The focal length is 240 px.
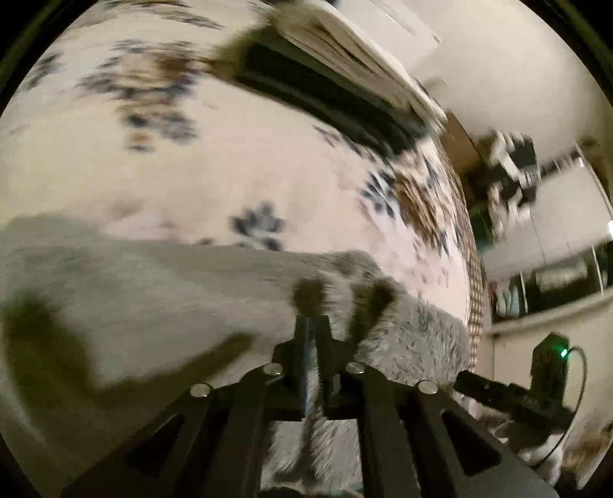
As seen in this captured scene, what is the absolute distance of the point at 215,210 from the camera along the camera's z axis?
0.654ft

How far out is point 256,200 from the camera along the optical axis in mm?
225

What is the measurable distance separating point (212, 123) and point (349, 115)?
0.210m

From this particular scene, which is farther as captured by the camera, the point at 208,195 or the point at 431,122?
the point at 431,122

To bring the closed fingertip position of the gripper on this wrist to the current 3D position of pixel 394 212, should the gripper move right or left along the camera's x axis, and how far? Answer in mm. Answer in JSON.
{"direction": "right", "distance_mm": 136}

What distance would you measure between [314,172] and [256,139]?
82 mm

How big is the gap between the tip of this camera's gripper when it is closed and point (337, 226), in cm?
16.0

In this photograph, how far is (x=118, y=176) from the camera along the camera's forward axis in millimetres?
149

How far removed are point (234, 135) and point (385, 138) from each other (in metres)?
0.253

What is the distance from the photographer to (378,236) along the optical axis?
0.959 ft

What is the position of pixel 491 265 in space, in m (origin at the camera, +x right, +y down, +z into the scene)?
(1.936, 0.077, 1.792)

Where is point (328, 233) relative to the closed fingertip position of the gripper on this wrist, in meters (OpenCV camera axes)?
(0.029, -0.062, 0.129)

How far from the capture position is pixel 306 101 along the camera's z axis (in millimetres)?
283

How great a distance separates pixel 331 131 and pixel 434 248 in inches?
10.39

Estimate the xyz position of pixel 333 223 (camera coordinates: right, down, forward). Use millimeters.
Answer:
(35, -40, 267)

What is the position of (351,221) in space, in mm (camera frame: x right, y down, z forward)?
(60, -46, 281)

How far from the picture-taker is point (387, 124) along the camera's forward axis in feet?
1.026

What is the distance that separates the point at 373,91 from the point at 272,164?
0.192 metres

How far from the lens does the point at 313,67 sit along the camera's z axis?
0.232 meters

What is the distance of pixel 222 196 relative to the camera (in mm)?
207

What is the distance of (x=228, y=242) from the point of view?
0.198 meters

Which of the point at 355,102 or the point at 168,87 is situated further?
the point at 355,102

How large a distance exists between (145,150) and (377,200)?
0.301 m
